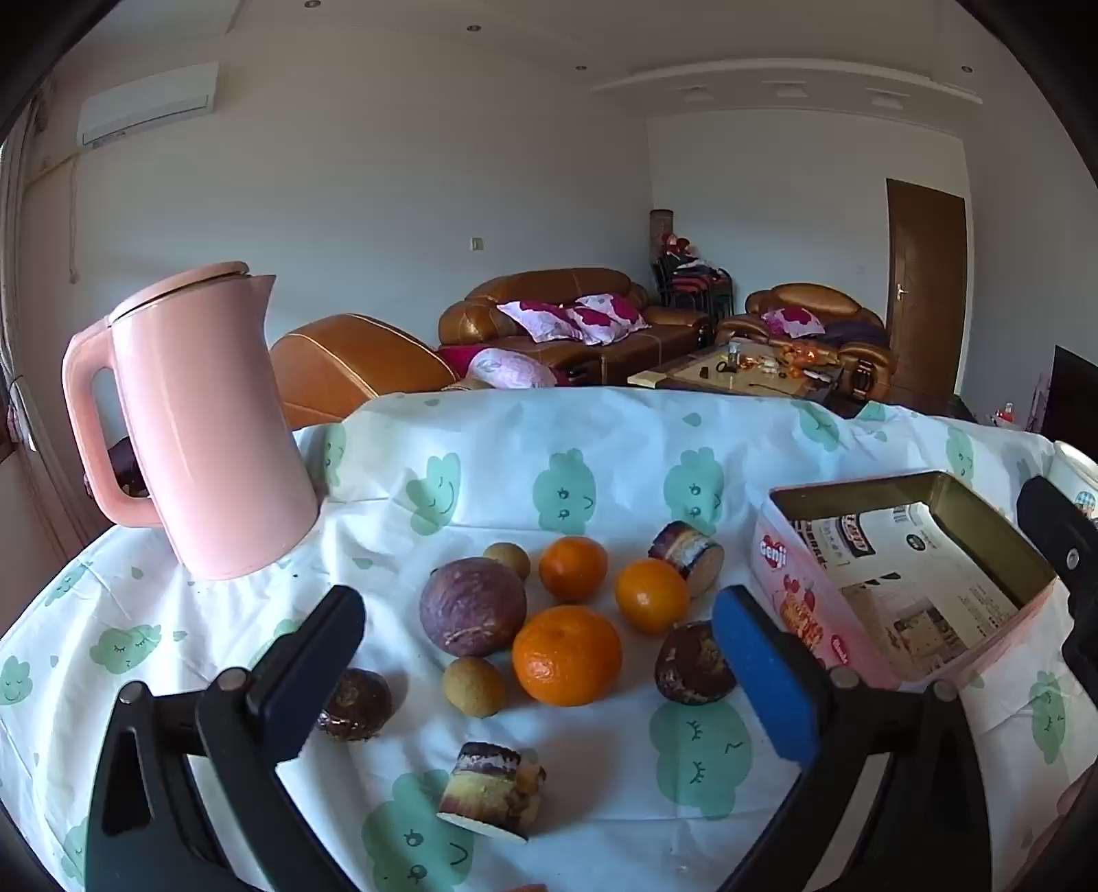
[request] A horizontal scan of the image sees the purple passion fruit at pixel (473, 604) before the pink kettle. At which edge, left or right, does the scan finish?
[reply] Left
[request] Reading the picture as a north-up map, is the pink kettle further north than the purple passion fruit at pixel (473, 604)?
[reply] Yes
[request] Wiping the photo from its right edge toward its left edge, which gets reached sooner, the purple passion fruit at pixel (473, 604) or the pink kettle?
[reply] The purple passion fruit
